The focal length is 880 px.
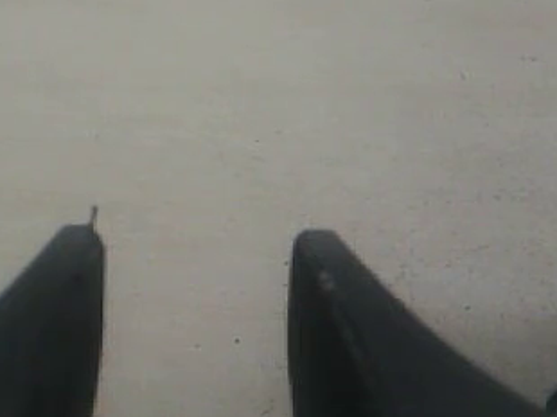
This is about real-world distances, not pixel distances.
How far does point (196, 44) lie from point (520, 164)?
0.20 m

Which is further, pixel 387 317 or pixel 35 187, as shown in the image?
pixel 35 187

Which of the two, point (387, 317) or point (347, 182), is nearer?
point (387, 317)

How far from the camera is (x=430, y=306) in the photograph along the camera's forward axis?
386 mm

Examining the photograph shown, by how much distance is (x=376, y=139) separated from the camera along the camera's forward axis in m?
0.47

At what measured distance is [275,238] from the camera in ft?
1.34

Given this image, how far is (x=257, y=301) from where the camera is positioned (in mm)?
378

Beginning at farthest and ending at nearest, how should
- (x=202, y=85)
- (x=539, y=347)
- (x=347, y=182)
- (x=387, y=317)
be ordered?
(x=202, y=85)
(x=347, y=182)
(x=539, y=347)
(x=387, y=317)

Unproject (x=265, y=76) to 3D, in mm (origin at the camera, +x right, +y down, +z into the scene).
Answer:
(-8, -77, 514)

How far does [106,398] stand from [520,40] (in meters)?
0.37

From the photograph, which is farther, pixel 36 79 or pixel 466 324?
pixel 36 79

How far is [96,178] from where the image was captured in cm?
42.9

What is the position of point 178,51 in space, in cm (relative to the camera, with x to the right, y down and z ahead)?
(-6.0, -9.5, 52.8)

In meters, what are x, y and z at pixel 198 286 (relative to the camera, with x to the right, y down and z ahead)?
(-0.034, 0.033, 0.381)

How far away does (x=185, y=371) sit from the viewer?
1.140 feet

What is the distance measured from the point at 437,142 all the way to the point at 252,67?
0.12 metres

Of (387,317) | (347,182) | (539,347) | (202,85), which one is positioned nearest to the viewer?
(387,317)

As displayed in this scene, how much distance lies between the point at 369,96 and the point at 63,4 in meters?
0.21

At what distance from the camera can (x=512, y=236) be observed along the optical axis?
425 mm

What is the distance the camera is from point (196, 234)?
0.41 meters

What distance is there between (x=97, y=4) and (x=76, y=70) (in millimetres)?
83

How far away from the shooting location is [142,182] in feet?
1.41

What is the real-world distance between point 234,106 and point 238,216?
92mm
